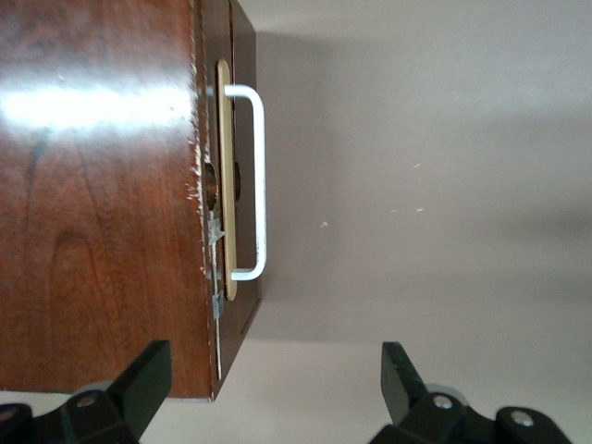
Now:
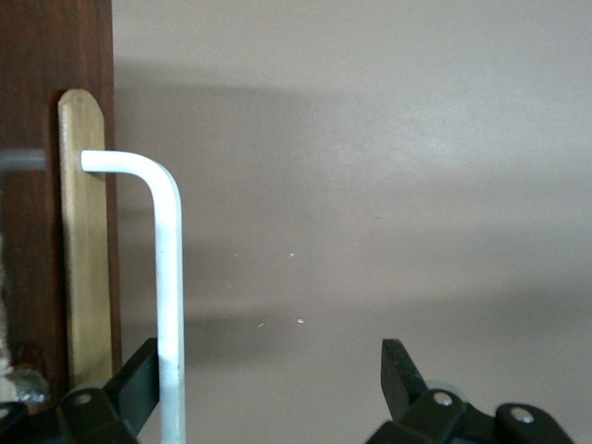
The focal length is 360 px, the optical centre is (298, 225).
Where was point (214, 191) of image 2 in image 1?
[368, 122]
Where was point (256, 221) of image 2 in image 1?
[394, 142]
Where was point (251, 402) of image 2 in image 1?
[382, 259]
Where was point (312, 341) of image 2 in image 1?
[425, 223]
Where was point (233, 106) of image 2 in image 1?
[384, 65]
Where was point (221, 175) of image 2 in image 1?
[373, 111]
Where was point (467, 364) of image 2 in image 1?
[533, 247]
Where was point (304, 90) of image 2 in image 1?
[432, 53]
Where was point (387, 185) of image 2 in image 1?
[485, 119]
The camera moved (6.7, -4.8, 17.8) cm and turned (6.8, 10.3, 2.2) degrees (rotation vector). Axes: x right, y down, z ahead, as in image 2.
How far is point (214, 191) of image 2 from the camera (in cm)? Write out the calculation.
Same point in image 1: (368, 122)
Lens distortion: small
Without the rotation = (368, 122) rotated by (-6.8, -10.3, -2.2) degrees = (298, 167)
Parallax in x = 298 - 214 = 84 px
Pixels from centre = 298 - 298 = 0 px
Depth = (focal length * move right - pixels from centre * move ahead) / parallax = (360 * 6.7 - 0 * 17.8) / 84 = (2412 - 0) / 84 = 2412 / 84 = 28.7 cm
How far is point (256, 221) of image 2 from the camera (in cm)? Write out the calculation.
Same point in image 1: (394, 142)
Lens distortion: small
Without the rotation = (394, 142) rotated by (-6.8, -10.3, -2.2) degrees = (324, 186)
Parallax in x = 324 - 256 = 68 px
Pixels from centre = 324 - 298 = 26 px
Depth = (focal length * move right - pixels from centre * move ahead) / parallax = (360 * 6.7 - 26 * 17.8) / 68 = (2412 - 462.8) / 68 = 1949.2 / 68 = 28.7 cm
